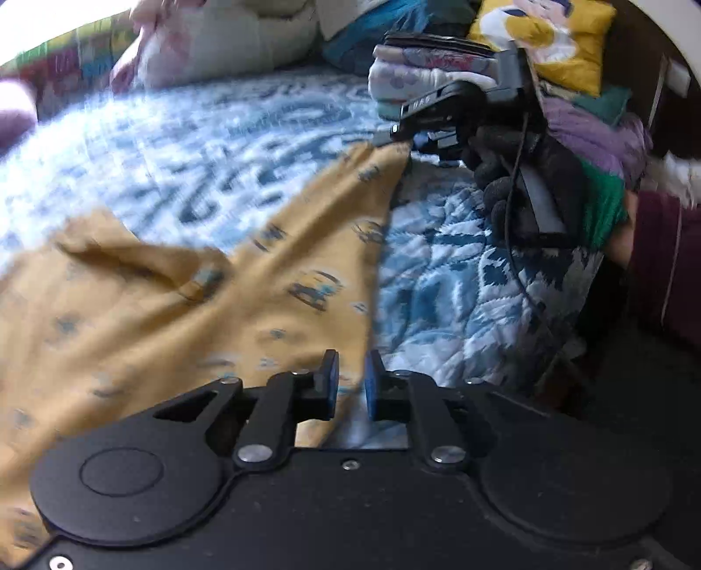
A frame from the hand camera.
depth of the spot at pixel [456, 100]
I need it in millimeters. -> About 235mm.
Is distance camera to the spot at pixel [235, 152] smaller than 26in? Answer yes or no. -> Yes.
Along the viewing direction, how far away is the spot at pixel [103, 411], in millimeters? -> About 134mm.
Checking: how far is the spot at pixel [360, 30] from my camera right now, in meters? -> About 0.709m.
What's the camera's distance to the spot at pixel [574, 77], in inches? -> About 19.5in.
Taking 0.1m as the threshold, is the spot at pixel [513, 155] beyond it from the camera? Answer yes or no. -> Yes.
